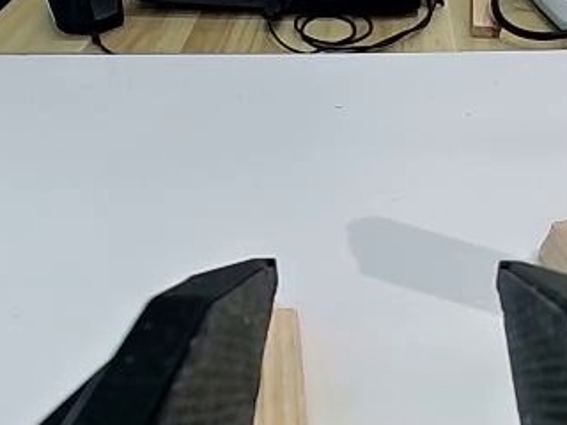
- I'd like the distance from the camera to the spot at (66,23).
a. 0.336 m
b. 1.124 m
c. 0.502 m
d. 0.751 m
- c.
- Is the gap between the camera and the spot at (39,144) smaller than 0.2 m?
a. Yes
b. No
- b.
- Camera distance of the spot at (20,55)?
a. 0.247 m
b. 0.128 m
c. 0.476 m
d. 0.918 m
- c.
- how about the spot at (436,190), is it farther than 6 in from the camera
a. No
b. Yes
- b.
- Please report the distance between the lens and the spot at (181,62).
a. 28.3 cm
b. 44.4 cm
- b.
